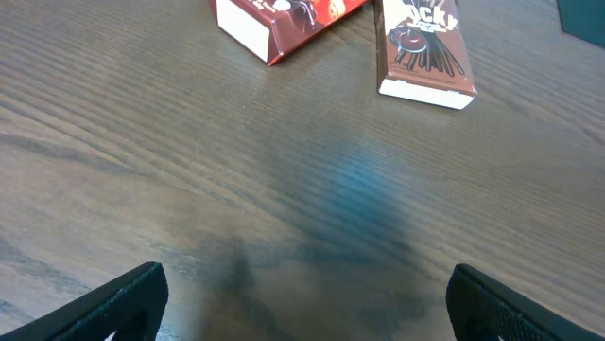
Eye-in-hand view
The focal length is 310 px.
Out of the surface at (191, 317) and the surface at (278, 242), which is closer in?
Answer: The surface at (191, 317)
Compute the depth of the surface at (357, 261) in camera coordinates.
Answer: 18.7 centimetres
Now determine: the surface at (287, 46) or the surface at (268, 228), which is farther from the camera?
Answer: The surface at (287, 46)
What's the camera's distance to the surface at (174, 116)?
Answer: 20.9 centimetres
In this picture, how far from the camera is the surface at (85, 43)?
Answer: 22.2 centimetres
